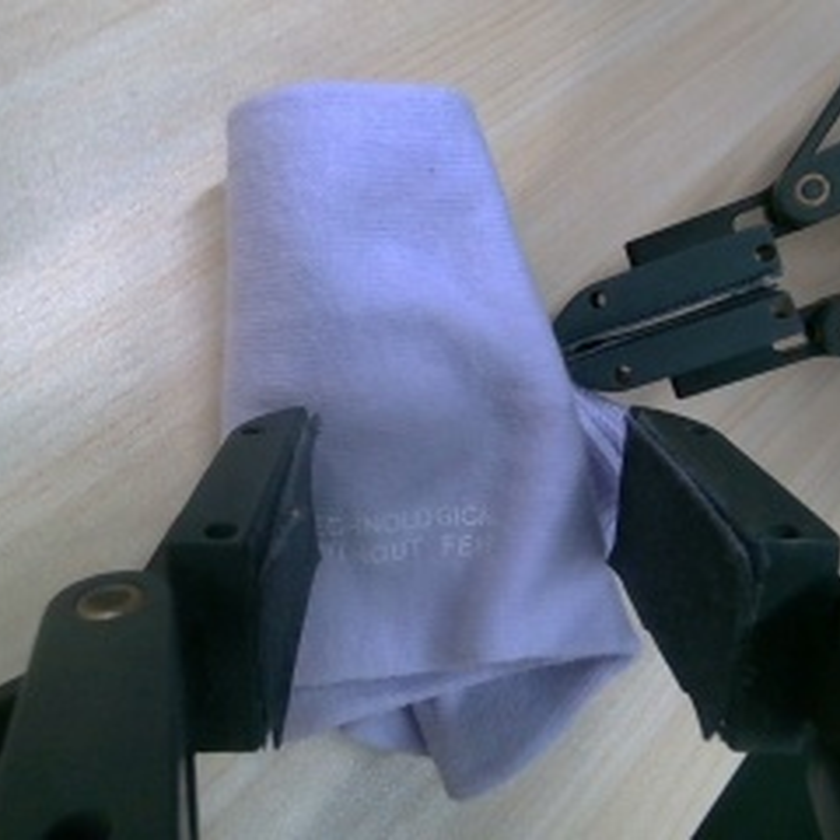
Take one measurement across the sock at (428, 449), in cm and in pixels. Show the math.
Actual size ≈ 9.1 cm
Edges: (355, 84), (496, 780)
Apparent size = √((496 - 355)² + (780 - 84)²) = 710 px
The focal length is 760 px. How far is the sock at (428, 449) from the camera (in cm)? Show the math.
Distance from the camera = focal length · actual size / apparent size = 760 · 9.1 / 710 = 9.7 cm
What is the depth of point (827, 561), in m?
0.065
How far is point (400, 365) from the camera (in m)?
0.093
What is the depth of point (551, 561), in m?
0.096
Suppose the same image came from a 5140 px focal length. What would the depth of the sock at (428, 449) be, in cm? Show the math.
Distance from the camera = focal length · actual size / apparent size = 5140 · 9.1 / 710 = 65.9 cm
